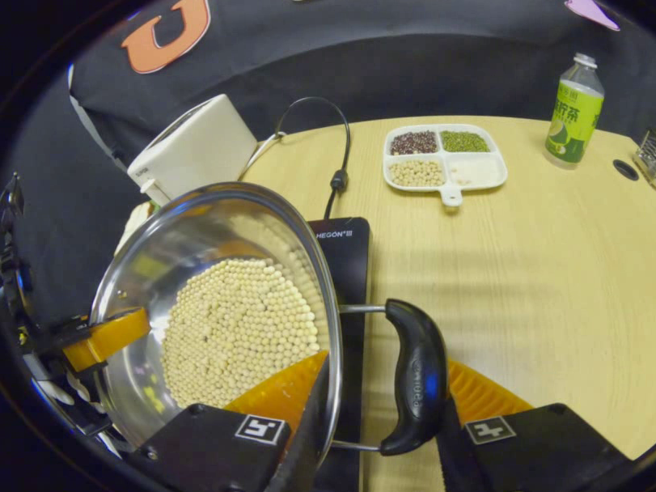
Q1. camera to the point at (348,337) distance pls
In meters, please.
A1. roughly 0.181 meters

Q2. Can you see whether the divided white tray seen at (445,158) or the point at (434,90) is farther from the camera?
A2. the point at (434,90)

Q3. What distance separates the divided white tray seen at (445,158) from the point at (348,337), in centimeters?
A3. roughly 27.2 centimeters

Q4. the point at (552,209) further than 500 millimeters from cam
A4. nope

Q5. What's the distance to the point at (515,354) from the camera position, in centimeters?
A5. roughly 15.7 centimeters

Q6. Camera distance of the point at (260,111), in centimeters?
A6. roughly 54.4 centimeters

